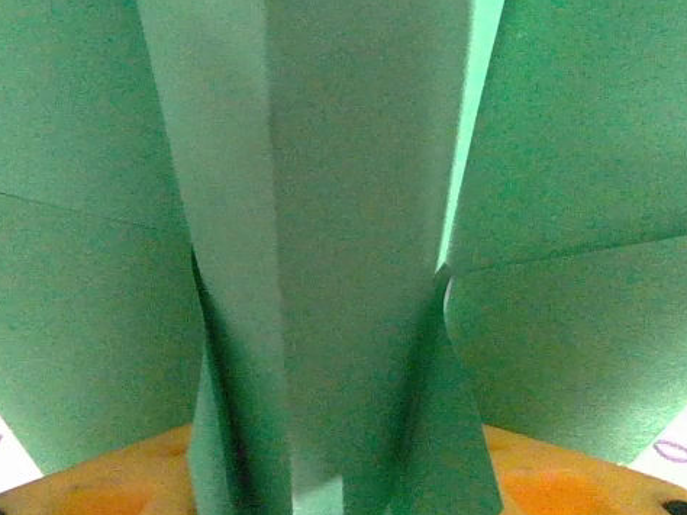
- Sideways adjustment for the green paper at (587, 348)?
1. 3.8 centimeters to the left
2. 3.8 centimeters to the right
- 2
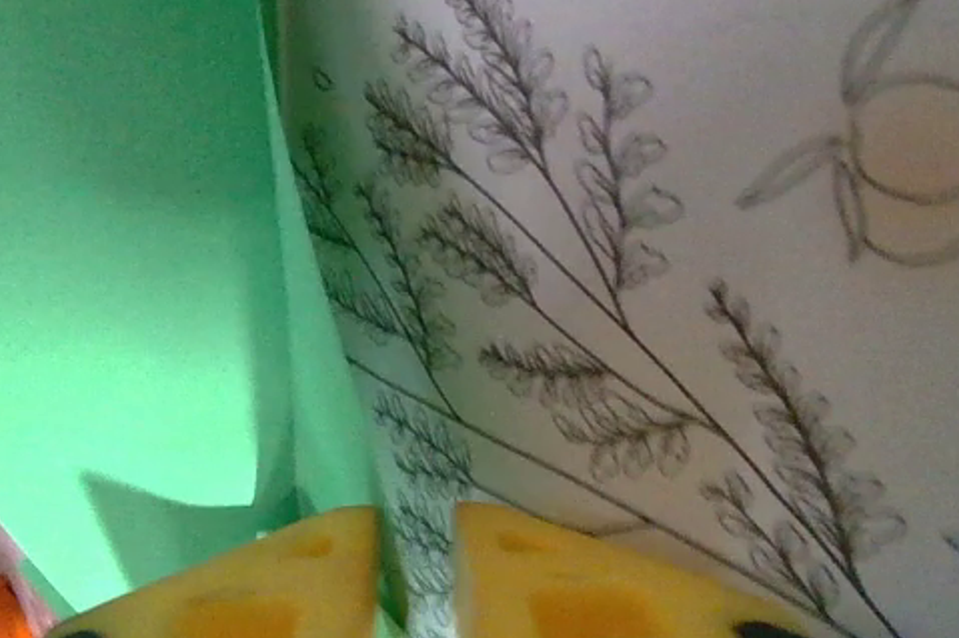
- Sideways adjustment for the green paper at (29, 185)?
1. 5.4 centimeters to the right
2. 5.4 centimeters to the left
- 2
